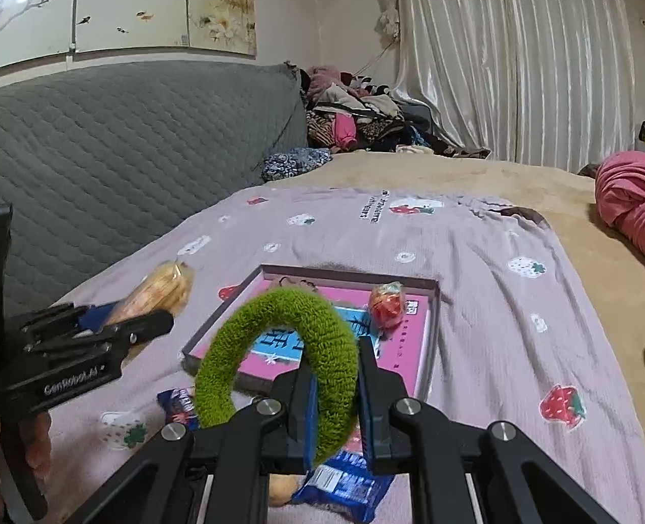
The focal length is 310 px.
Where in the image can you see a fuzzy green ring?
(287,363)

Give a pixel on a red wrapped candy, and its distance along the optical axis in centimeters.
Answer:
(386, 305), 38.2 centimeters

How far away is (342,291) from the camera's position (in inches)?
19.44

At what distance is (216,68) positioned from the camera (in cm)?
112.8

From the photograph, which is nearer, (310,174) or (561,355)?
(561,355)

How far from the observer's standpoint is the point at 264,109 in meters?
1.368

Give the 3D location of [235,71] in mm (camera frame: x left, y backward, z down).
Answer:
(421, -1228, -892)

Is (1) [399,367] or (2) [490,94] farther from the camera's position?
(2) [490,94]

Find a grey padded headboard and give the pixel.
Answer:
(89, 155)

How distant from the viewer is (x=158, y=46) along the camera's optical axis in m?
0.944

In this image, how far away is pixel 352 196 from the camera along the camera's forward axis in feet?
2.893

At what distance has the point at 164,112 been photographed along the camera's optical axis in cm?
85.9

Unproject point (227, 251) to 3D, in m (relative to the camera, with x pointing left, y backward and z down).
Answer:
(0.207, -0.659, -0.024)

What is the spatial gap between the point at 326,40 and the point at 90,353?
298.6 centimetres

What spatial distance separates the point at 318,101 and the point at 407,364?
1.867m

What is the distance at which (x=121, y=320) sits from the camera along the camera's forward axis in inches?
7.46

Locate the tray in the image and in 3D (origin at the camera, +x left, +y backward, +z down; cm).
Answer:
[429, 358], at (-12.5, -33.8, 11.4)

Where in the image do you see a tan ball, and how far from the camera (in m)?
(282, 487), 0.202 m

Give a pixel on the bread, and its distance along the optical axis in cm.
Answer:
[160,292], 20.3 cm

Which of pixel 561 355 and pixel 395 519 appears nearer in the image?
pixel 395 519

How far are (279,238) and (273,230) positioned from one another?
5.7 cm

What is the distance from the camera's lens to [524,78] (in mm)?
1761

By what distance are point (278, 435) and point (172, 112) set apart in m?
1.113
